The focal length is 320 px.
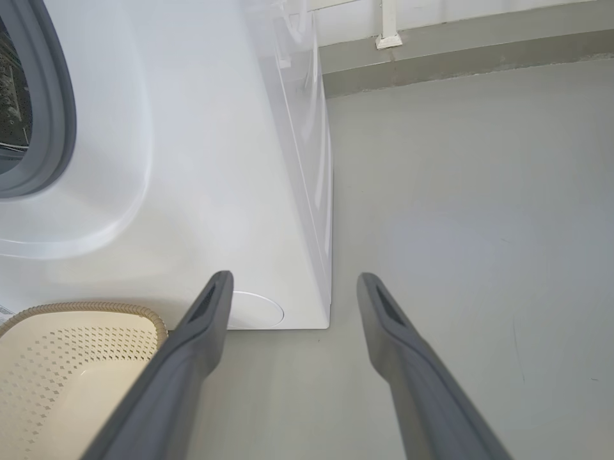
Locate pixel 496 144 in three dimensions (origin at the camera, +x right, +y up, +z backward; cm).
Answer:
(38.2, 17.2, -64.5)

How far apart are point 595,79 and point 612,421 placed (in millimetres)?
770

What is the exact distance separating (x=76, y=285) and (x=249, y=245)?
26.0 centimetres

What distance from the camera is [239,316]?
41.1 cm

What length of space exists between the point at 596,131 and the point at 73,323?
3.174ft

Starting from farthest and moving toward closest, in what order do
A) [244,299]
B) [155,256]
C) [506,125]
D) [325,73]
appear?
[325,73] → [506,125] → [244,299] → [155,256]

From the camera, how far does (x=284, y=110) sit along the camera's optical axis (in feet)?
0.736

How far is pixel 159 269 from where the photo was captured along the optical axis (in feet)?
1.103

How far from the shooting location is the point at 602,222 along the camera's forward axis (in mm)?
486

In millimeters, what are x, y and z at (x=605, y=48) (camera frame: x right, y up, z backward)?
(737, 450, -769)

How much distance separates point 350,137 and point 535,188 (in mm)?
386

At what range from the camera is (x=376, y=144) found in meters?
0.726

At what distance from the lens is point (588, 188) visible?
532mm

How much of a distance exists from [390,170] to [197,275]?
464mm

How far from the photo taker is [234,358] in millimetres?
450

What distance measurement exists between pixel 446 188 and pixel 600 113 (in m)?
0.386

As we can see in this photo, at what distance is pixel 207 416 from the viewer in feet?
1.300

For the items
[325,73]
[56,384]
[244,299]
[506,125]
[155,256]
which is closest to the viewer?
[155,256]

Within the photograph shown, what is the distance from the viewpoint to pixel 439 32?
898 millimetres

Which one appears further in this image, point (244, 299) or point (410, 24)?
point (410, 24)

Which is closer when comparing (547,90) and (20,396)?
(20,396)

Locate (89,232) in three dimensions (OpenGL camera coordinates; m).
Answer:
(-0.237, -0.003, -0.320)

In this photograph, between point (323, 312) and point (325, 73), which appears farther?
point (325, 73)
